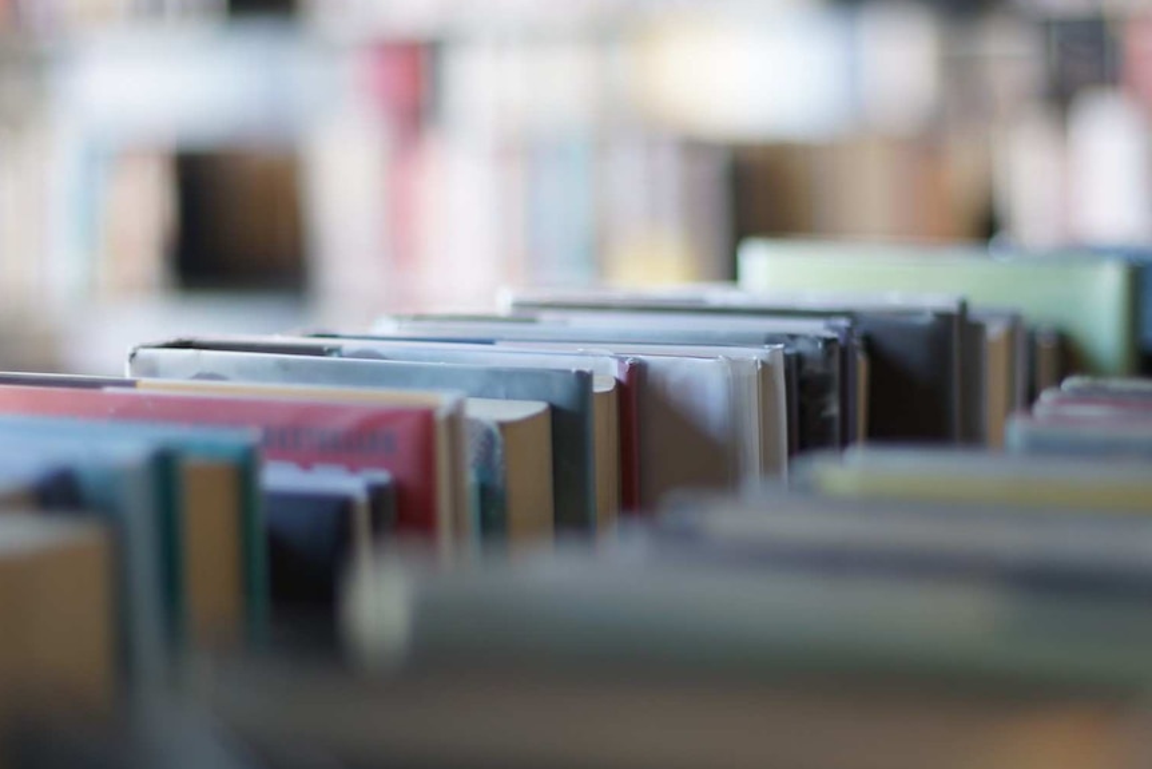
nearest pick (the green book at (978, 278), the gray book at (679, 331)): The gray book
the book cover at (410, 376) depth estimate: 74 cm
